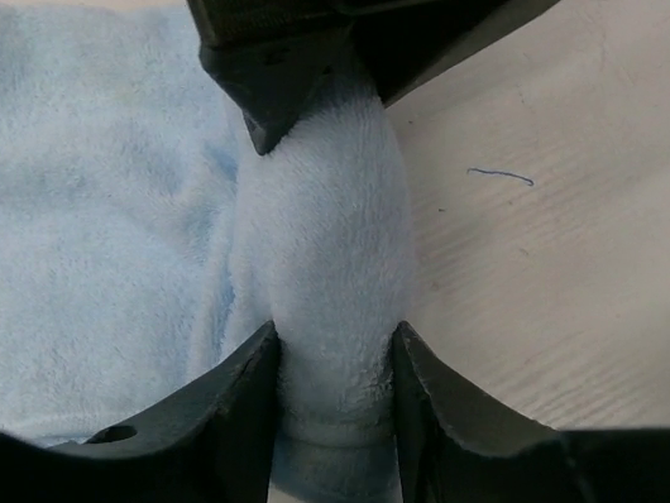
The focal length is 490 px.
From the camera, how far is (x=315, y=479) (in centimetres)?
13.3

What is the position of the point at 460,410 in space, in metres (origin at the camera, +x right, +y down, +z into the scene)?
(0.021, 0.027, 0.084)

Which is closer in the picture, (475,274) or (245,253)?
(245,253)

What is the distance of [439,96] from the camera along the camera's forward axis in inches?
7.38

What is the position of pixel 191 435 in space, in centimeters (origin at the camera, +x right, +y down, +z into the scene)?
(-2.2, 2.7, 7.4)

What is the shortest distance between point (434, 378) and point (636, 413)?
94 millimetres

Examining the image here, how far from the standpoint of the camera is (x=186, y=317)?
16.0 cm

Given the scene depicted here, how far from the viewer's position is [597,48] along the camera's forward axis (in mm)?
183

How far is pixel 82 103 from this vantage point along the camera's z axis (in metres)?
0.179

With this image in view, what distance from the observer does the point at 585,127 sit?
0.176m

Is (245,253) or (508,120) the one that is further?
(508,120)

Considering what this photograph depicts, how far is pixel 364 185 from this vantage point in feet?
0.393

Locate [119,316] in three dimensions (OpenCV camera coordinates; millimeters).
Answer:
(-69, 21, 161)

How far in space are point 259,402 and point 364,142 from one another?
63mm

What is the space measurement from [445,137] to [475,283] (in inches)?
2.21

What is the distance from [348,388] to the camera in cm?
12.8

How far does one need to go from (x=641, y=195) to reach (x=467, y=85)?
0.075 m

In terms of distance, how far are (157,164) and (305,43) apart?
118 millimetres

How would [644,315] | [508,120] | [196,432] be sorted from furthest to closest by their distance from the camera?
[508,120]
[644,315]
[196,432]

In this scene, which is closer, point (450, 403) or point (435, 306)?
point (450, 403)

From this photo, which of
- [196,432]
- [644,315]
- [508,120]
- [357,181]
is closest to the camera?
[196,432]

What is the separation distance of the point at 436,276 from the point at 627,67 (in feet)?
0.356

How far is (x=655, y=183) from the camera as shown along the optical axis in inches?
6.59
